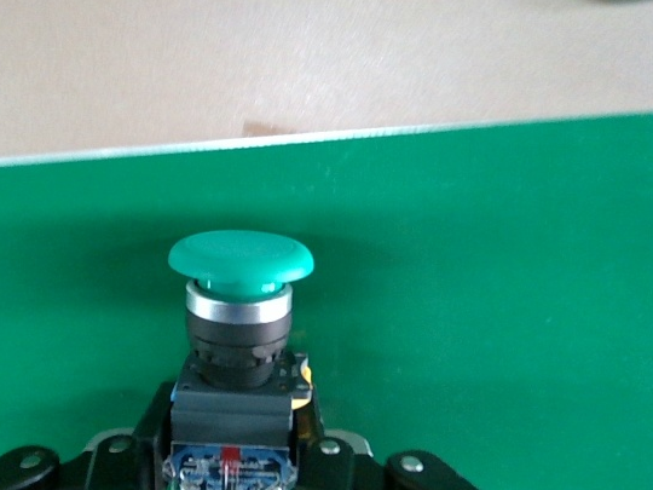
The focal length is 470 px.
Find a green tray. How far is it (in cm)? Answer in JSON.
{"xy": [475, 305], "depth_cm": 14.7}
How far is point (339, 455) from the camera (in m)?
0.113
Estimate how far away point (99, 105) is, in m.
0.211
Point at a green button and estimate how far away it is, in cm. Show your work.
Pixel: (236, 264)
Opposite edges: (171, 265), (312, 265)
Apparent size = 312 - 171 = 141 px
Real size ≈ 3.9 cm
Depth = focal length × real size / apparent size = 470 × 3.9 / 141 = 13.0 cm
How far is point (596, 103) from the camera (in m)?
0.205
